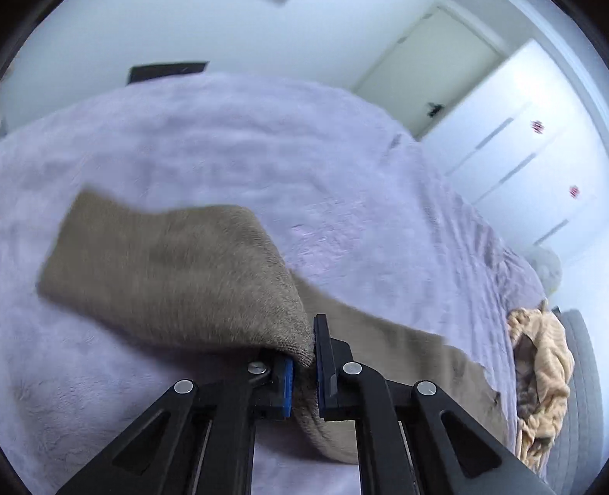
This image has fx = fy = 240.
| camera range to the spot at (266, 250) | 0.126 m |
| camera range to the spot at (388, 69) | 2.024 m |
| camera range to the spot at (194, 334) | 0.095 m |
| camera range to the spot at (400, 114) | 2.158 m |
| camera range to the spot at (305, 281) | 0.189 m |
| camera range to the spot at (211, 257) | 0.117 m |
